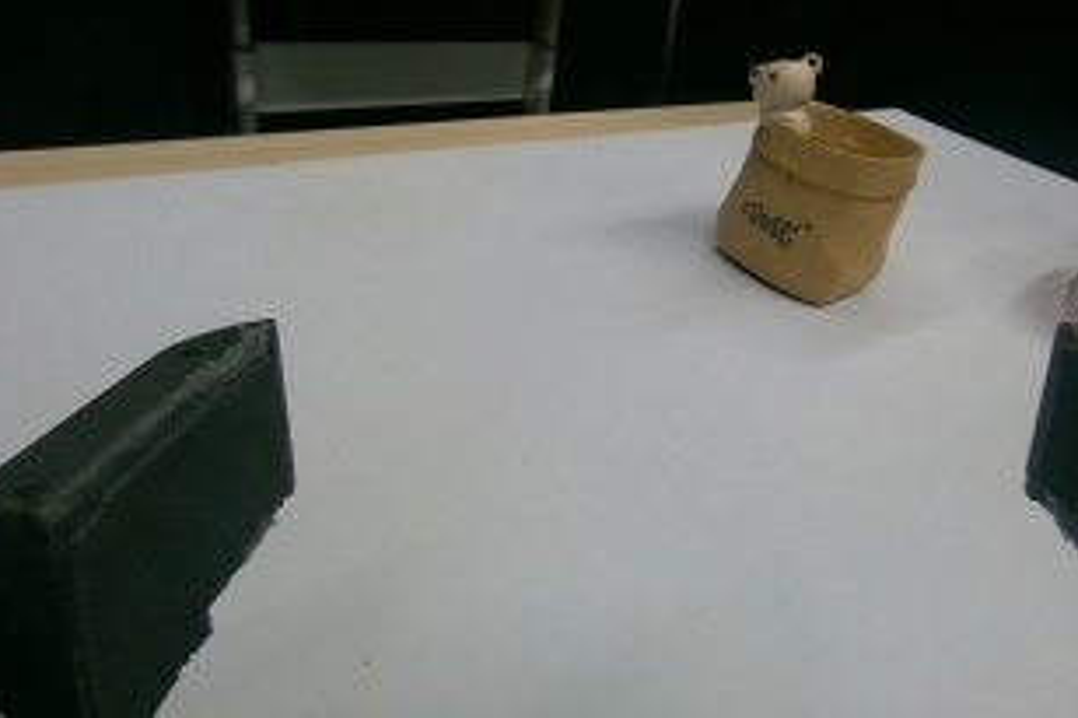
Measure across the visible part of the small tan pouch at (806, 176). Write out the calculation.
Physical size ≈ 7.4 cm
Opposite edges: (748, 154), (898, 212)
Size in pixels = sqrt((898 - 748)^2 + (212 - 154)^2) = 161 px
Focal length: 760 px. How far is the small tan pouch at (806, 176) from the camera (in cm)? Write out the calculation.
Distance = focal length * physical size / size in pixels = 760 * 7.4 / 161 = 34.9 cm
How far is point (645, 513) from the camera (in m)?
0.230
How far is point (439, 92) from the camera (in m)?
1.872
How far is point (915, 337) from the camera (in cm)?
35.9
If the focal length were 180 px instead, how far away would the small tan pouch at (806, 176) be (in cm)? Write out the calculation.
Distance = focal length * physical size / size in pixels = 180 * 7.4 / 161 = 8.3 cm
